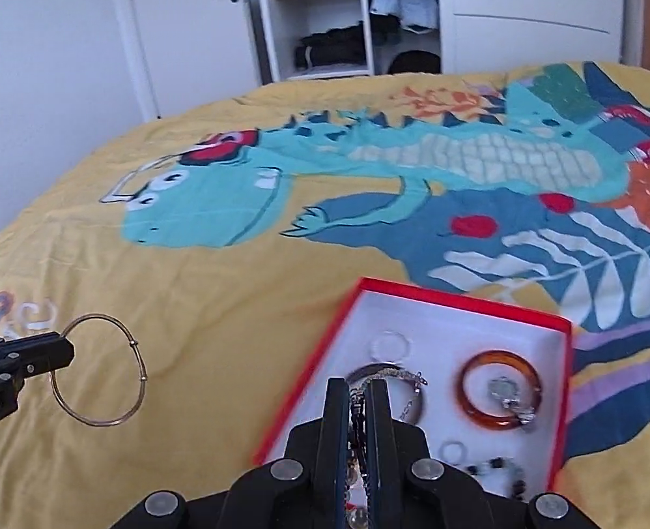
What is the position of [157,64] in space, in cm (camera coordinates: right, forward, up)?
(-102.9, 208.1, 121.9)

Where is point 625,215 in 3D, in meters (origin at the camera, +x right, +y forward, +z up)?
(0.415, 0.443, 0.075)

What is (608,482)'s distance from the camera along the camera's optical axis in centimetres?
20.7

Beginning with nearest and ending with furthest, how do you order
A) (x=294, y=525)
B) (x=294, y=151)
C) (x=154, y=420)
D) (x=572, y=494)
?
1. (x=294, y=525)
2. (x=572, y=494)
3. (x=154, y=420)
4. (x=294, y=151)

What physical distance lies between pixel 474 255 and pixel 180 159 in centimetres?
69.3

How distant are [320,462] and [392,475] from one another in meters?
0.017

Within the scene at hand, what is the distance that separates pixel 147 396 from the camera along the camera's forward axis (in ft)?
1.176

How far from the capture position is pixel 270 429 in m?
0.314

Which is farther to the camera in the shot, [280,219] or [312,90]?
[312,90]

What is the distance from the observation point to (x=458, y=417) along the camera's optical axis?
0.293m

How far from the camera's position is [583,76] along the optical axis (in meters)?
0.758

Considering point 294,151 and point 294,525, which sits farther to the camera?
point 294,151

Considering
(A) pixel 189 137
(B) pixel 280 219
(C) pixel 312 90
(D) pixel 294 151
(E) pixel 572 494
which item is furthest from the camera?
(C) pixel 312 90

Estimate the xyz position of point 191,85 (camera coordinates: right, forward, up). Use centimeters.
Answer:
(-78.8, 209.8, 104.3)

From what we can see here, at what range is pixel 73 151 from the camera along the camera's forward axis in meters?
1.799

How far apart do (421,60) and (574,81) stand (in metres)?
1.101

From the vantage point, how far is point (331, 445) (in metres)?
0.087

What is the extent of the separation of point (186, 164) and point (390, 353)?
2.156 ft

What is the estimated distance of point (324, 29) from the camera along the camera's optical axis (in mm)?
1694

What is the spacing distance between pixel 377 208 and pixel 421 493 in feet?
1.628

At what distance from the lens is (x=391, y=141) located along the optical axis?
2.390 feet

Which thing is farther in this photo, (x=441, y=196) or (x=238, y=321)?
(x=441, y=196)

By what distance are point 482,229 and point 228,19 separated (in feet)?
6.194
